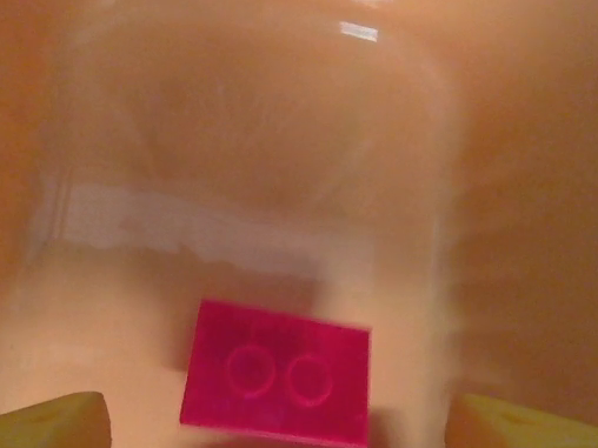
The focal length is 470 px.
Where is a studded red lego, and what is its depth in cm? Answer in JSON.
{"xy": [281, 376], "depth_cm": 12.1}
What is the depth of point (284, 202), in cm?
15.1
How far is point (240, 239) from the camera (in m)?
0.148
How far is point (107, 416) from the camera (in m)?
0.094
